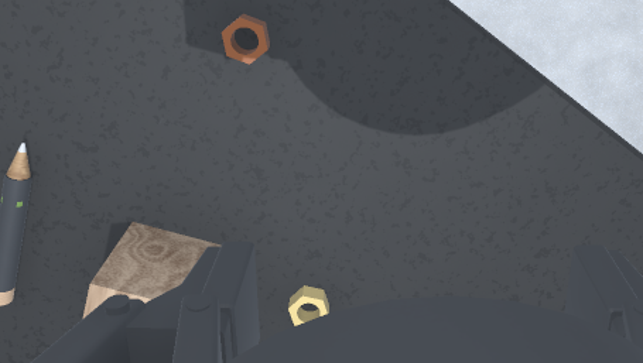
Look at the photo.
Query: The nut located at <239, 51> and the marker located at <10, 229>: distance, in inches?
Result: ~5.8 inches.
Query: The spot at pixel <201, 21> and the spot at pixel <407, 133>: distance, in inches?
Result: ~4.4 inches.
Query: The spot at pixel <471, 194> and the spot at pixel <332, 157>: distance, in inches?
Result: ~2.9 inches.
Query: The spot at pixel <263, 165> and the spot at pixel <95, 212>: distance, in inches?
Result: ~3.6 inches.
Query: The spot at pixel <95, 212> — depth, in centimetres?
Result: ~35.0 centimetres.
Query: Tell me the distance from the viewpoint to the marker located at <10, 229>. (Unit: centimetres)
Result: ~34.3 centimetres.
